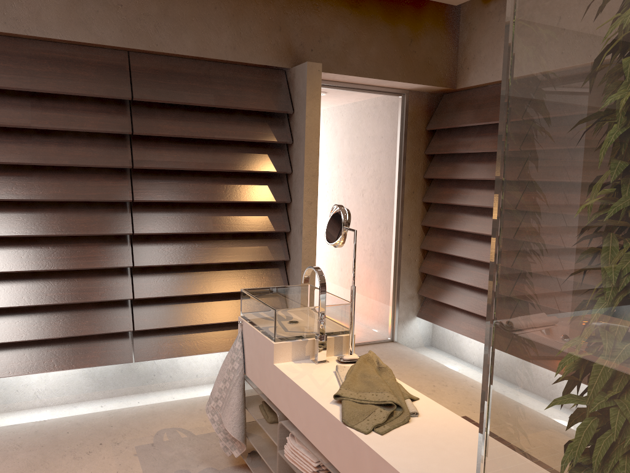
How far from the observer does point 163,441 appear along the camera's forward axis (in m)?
2.67

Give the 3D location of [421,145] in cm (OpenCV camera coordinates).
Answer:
(84, -72, 433)

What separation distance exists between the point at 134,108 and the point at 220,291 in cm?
120

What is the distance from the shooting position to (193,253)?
332cm

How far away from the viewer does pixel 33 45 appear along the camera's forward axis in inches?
115

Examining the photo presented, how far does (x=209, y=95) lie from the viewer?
3257 millimetres

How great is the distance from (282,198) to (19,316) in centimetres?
165

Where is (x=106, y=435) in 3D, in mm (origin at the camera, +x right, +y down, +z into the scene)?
(-1038, 989, 2719)

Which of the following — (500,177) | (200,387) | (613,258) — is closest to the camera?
(613,258)

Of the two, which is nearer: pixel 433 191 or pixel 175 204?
pixel 175 204

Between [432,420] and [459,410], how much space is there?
168 cm

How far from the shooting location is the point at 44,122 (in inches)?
113

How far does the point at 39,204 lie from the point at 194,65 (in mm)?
1203

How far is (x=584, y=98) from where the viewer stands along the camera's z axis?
0.84 m

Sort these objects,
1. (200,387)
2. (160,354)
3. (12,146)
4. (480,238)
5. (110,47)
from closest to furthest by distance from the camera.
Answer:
(12,146)
(110,47)
(160,354)
(200,387)
(480,238)

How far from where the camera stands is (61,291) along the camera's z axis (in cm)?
302

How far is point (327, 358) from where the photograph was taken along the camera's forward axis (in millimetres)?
2129

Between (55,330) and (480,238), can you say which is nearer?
(55,330)

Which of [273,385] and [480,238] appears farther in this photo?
[480,238]

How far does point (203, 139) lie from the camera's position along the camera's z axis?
334cm

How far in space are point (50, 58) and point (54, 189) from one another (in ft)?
2.31

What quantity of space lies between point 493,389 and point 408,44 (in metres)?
3.32

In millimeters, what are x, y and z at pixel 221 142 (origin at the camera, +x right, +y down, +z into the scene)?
(-578, -582, 3386)
